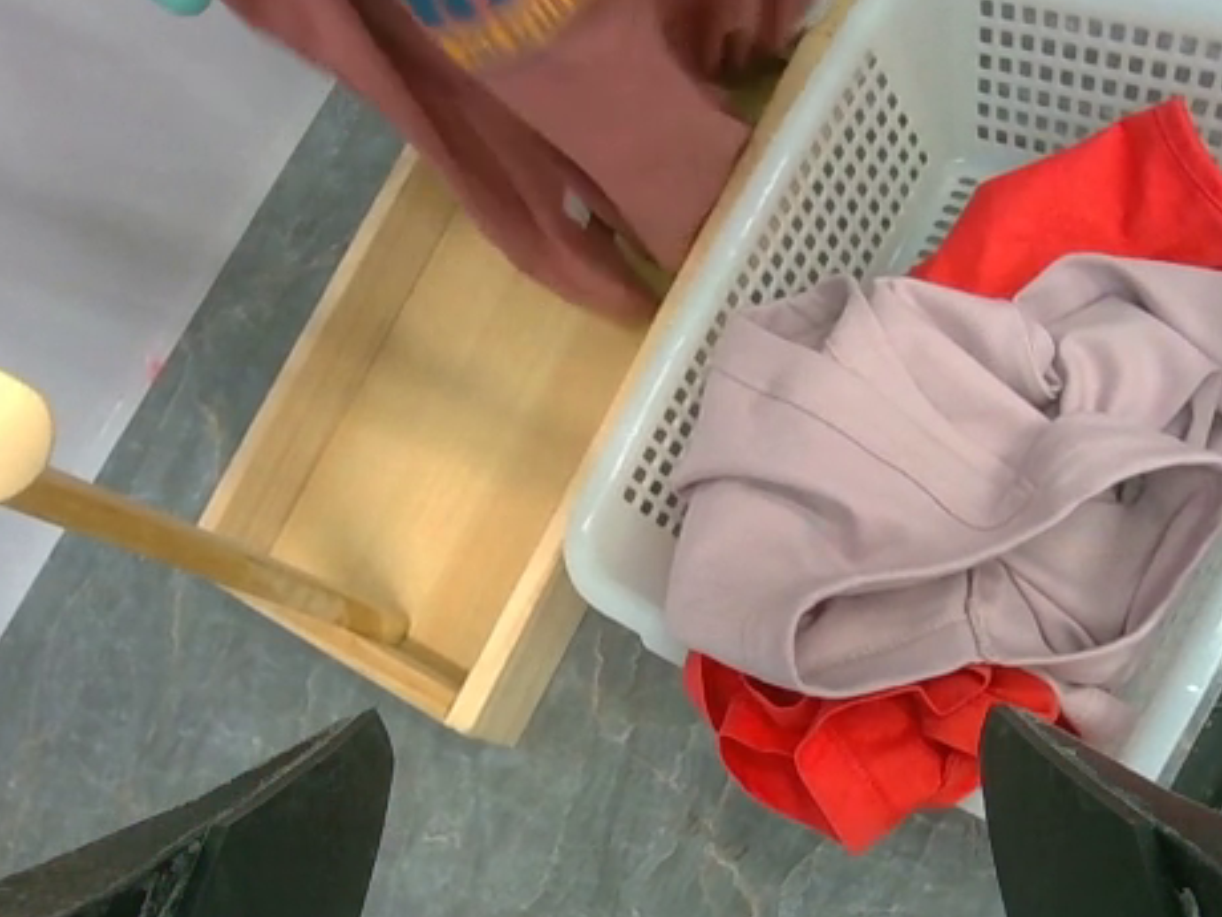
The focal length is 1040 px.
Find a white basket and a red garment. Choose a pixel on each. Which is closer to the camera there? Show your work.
White basket: at (962, 70), depth: about 51.2 cm
Red garment: at (846, 766), depth: about 37.2 cm
Comparison: 37.2 < 51.2
Closer to the camera: red garment
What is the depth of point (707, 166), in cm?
48.1
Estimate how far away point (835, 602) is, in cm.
38.4
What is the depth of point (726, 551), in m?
0.42
